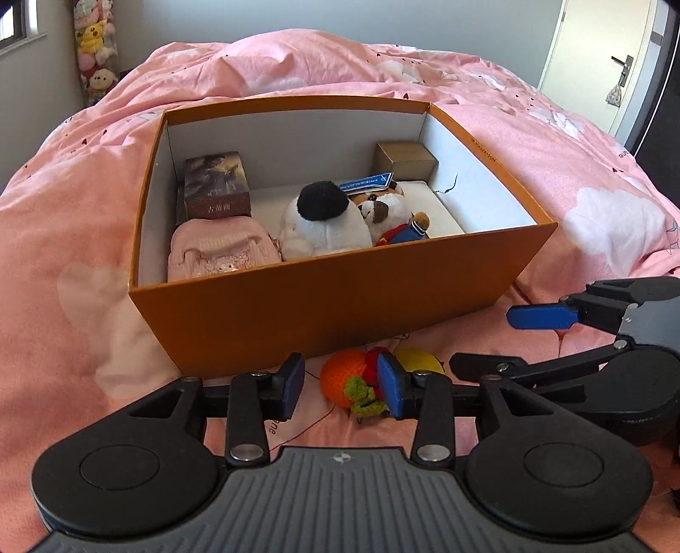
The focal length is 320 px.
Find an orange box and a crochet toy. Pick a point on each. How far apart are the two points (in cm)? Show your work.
Orange box: pixel (239, 321), depth ≈ 16.1 cm
Crochet toy: pixel (319, 223), depth ≈ 20.8 cm
Difference in the image plane ≈ 7.1 cm
Depth difference = 20.8 - 16.1 = 4.7 cm
Total distance = sqrt(difference in the image plane^2 + depth difference^2) = sqrt(7.1^2 + 4.7^2) = 8.5 cm
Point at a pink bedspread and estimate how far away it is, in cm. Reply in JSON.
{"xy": [79, 354], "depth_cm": 13.0}
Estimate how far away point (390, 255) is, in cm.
16.0
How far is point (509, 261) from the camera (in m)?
0.21
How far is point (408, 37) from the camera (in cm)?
121.3
